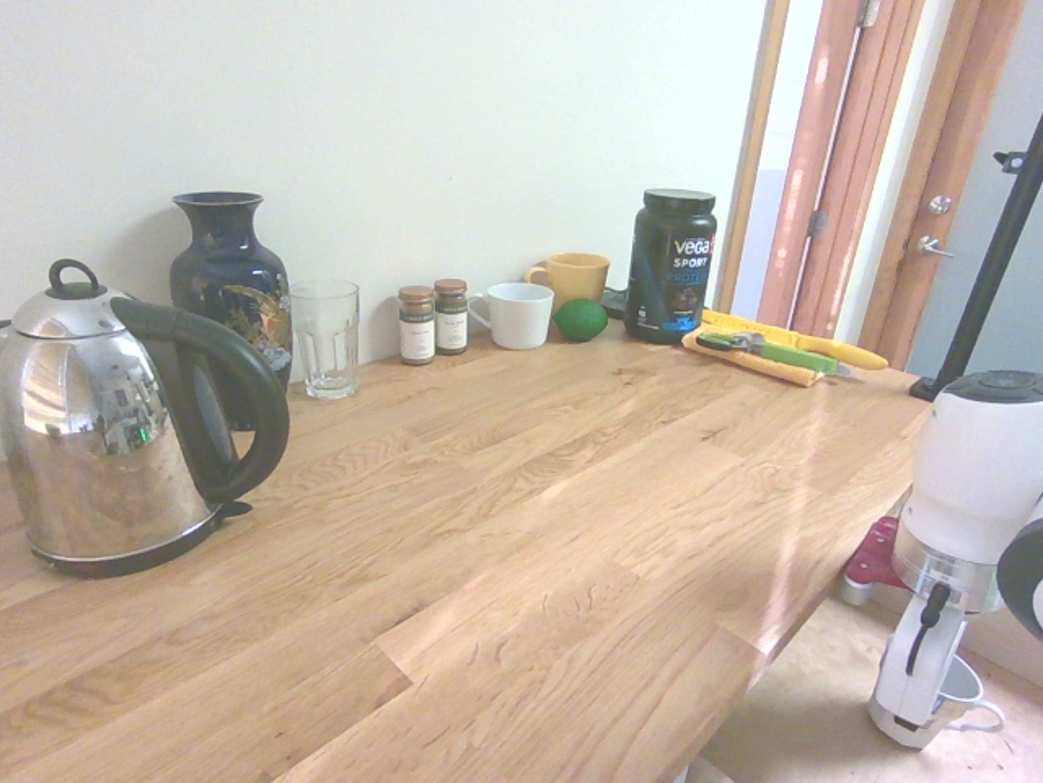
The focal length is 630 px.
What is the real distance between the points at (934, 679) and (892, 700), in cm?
3.9
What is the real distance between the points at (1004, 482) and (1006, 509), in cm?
2.2
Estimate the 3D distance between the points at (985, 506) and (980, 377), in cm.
9.2
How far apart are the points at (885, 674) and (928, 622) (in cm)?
5.5
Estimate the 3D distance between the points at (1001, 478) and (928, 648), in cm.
13.4
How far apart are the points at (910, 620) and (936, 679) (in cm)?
4.1
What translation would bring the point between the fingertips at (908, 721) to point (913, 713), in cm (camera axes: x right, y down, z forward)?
-7.0, -6.9, -11.9
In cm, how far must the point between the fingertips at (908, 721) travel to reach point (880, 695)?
15.4
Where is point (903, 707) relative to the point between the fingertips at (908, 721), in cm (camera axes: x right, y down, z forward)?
-7.5, -7.1, -11.5
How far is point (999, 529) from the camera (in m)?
0.44
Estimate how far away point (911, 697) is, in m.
0.47
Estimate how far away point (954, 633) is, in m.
0.47
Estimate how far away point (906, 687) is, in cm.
46.5
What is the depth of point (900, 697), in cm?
47.0
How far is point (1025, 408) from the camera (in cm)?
41.0
